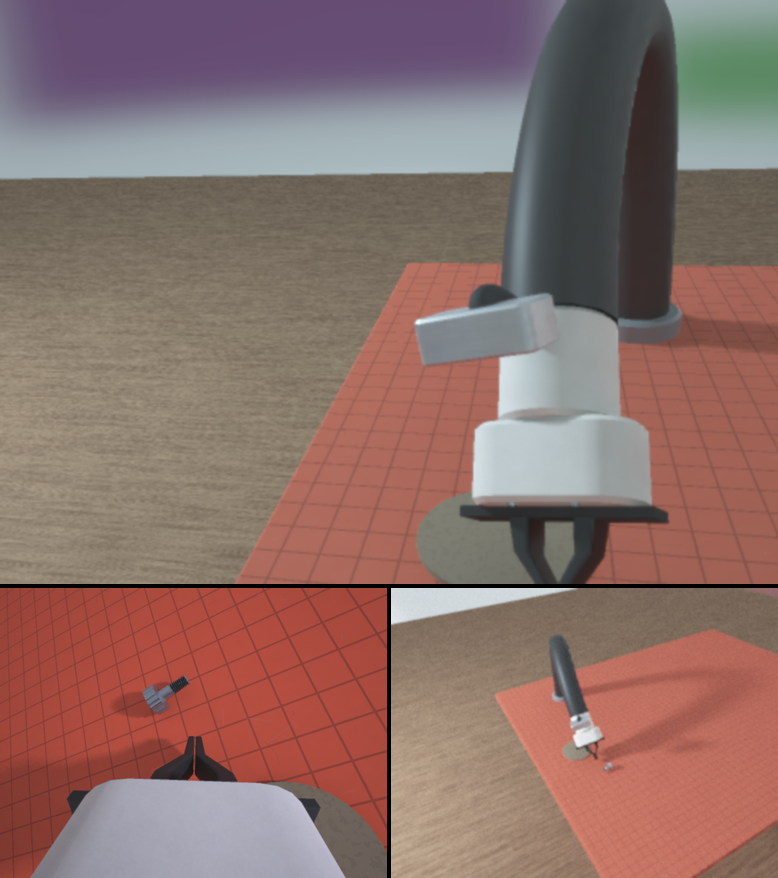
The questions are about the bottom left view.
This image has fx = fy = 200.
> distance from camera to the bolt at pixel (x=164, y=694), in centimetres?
15.8 centimetres
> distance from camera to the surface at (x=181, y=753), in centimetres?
16.2 centimetres
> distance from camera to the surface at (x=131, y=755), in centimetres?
17.5 centimetres
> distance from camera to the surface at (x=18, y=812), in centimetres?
20.0 centimetres
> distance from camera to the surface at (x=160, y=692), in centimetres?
15.9 centimetres
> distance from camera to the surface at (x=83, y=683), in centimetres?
20.8 centimetres
